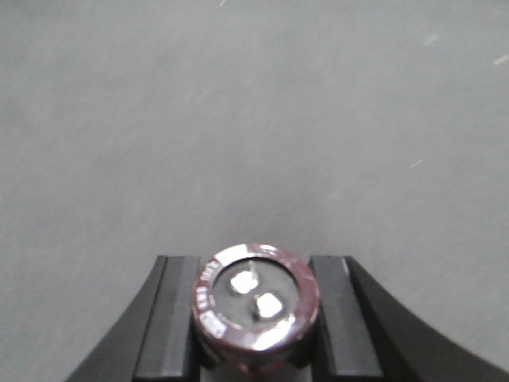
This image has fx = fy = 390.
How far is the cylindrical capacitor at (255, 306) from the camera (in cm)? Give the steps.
Actual size ≈ 2.8 cm
Opposite edges: (196, 282), (310, 329)
Size in pixels = √((310 − 196)² + (329 − 282)²) = 123 px
Depth = focal length × actual size / size in pixels = 390 × 2.8 / 123 = 8.9 cm
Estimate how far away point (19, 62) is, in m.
0.48
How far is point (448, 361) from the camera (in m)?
0.07
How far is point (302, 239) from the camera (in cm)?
36.3
